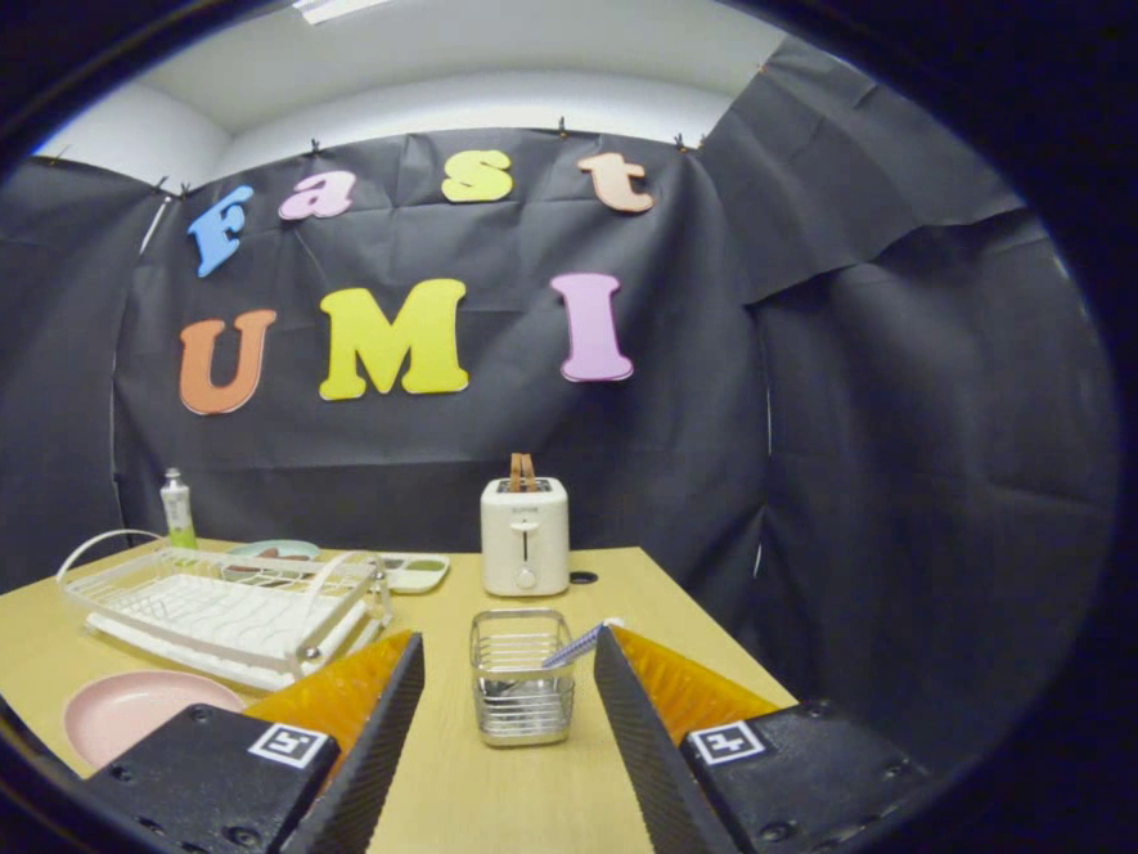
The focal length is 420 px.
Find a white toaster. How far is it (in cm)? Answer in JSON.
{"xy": [526, 516], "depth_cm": 52.6}
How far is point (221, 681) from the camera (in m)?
0.244
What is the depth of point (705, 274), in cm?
80.7
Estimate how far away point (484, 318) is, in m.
0.837
